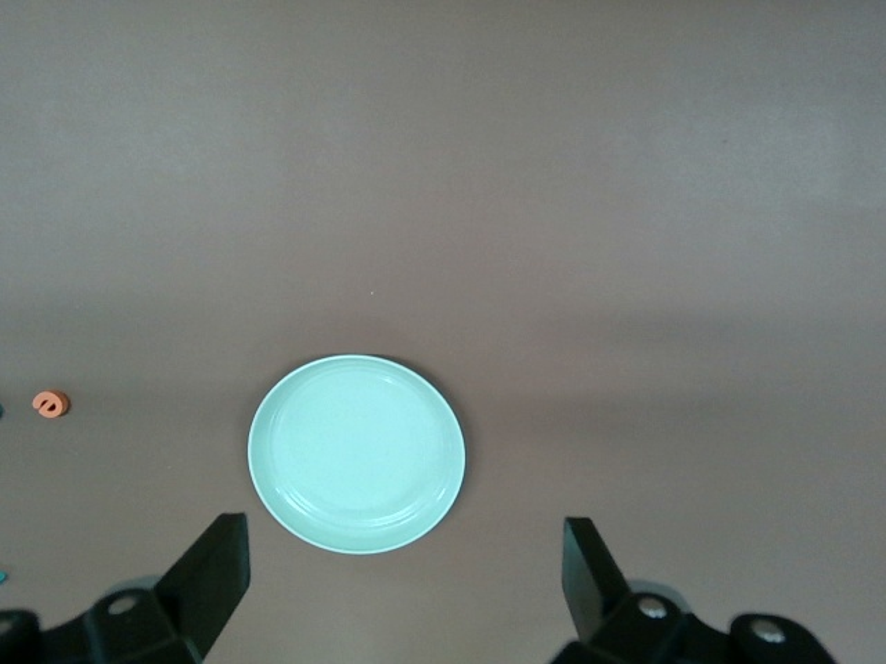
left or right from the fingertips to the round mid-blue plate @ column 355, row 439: left
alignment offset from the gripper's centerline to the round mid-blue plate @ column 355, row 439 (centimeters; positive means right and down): [-7.2, 7.9]
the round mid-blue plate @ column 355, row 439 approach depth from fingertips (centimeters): 33.6
